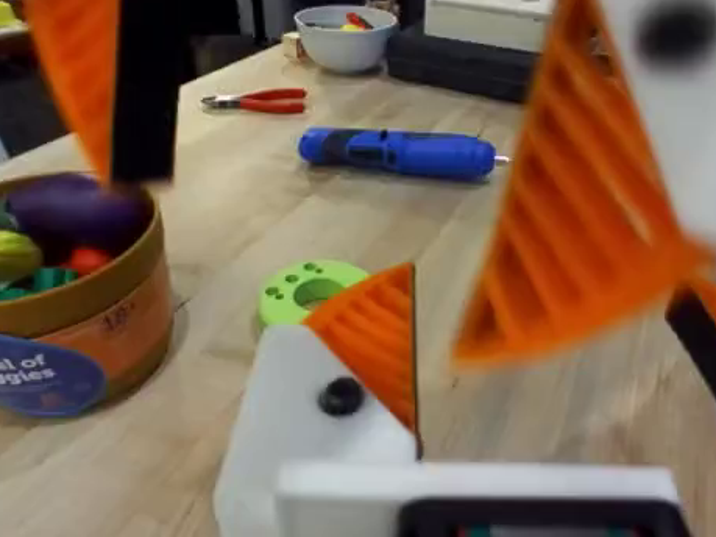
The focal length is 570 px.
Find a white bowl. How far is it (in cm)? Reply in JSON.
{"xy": [347, 52], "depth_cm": 81.0}
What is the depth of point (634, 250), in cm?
11.1
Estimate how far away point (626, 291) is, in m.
0.113
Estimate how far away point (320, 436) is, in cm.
9.8
